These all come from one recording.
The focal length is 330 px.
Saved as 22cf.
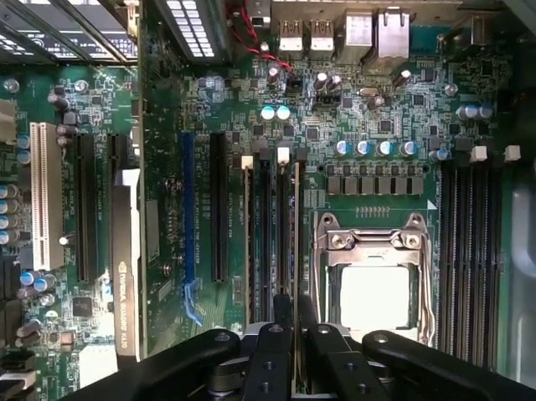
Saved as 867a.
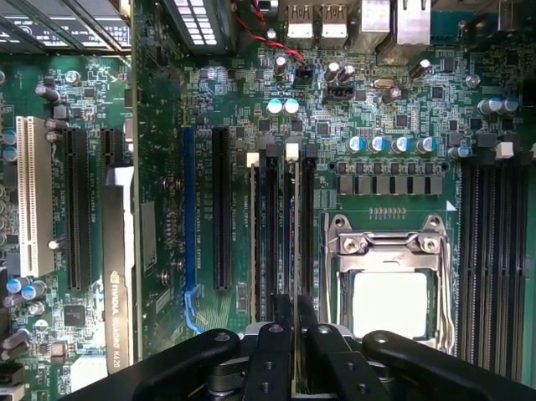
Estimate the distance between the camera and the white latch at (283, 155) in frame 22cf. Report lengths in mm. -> The camera is 185mm from the white latch at (283, 155) in frame 22cf.
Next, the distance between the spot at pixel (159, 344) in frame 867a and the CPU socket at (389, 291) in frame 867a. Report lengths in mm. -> Approximately 125mm.
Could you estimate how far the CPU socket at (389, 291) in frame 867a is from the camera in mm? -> The CPU socket at (389, 291) in frame 867a sits about 187mm away.
